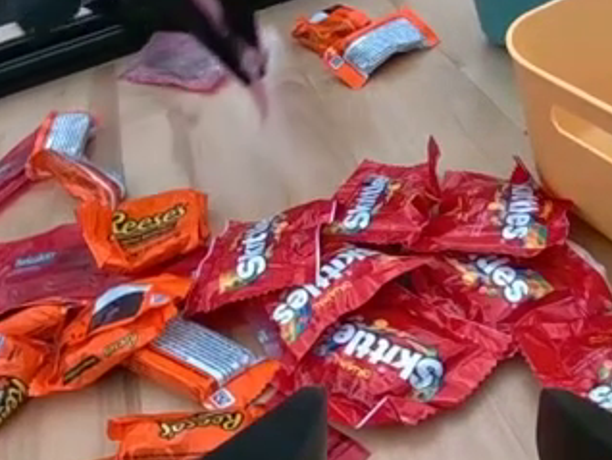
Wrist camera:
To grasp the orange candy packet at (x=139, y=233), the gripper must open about 6.1 cm.
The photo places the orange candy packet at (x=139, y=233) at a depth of 33.8 cm.
